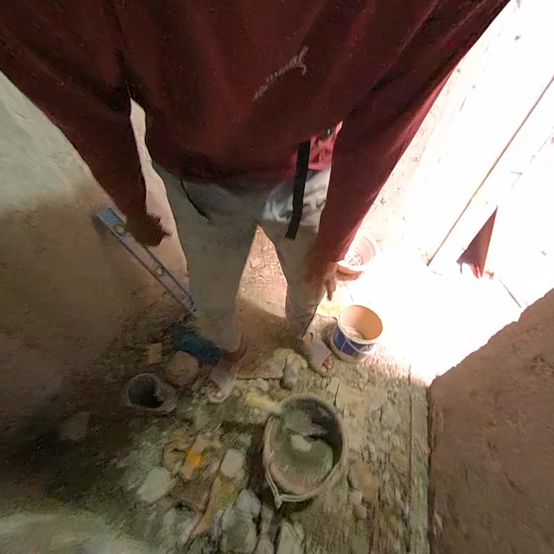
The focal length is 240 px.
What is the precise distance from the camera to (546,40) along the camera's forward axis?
0.760m

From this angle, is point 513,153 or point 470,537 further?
point 513,153

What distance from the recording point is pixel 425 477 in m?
0.758

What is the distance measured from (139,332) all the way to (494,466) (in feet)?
4.308

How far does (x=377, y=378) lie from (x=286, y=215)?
0.825 metres

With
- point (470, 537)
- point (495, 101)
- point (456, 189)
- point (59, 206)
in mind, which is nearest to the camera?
point (470, 537)

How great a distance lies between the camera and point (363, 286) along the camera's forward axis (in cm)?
138.6

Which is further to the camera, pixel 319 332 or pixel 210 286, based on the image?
pixel 319 332

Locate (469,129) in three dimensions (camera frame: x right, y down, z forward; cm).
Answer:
(77.1, -59.0, 96.4)

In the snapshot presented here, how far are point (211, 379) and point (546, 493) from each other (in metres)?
0.955

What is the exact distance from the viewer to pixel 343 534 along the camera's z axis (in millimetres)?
709

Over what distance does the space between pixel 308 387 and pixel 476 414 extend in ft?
1.792

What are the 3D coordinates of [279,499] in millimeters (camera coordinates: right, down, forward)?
(8, 600, 649)

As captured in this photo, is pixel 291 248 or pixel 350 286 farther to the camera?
pixel 350 286

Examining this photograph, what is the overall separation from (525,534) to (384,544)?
44.0 cm

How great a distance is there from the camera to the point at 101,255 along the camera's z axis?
88.5cm

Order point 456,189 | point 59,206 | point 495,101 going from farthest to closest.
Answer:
point 456,189 → point 495,101 → point 59,206

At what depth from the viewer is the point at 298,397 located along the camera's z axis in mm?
861

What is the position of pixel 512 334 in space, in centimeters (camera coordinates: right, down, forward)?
(56.9, 13.9, 58.0)

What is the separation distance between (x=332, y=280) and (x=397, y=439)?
0.671 meters

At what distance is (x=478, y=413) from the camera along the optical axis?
626 millimetres

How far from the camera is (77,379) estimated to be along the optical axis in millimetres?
897

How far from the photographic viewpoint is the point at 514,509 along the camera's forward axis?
0.468 m
